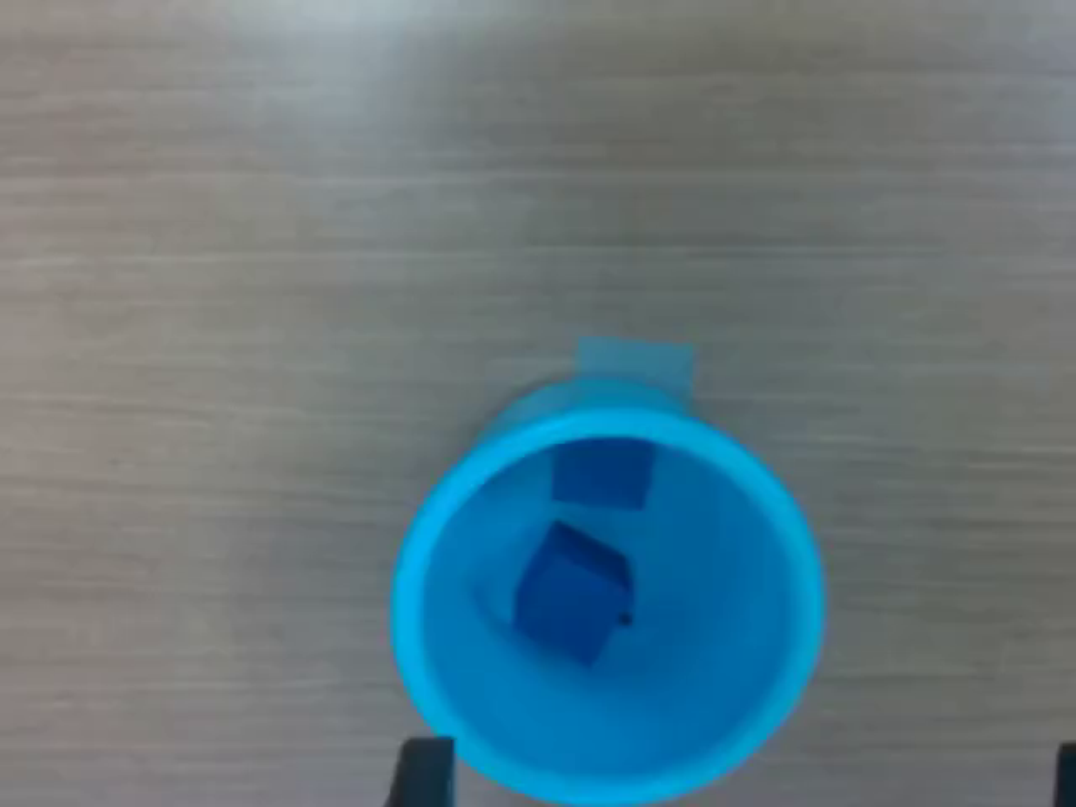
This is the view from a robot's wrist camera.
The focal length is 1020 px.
Question: Suppose the left side of the image were blacked out. Would the blue cup be hidden?
Answer: no

Question: Would the NumPy slice img[:, :img.shape[1] // 2] include the blue cup?
Answer: no

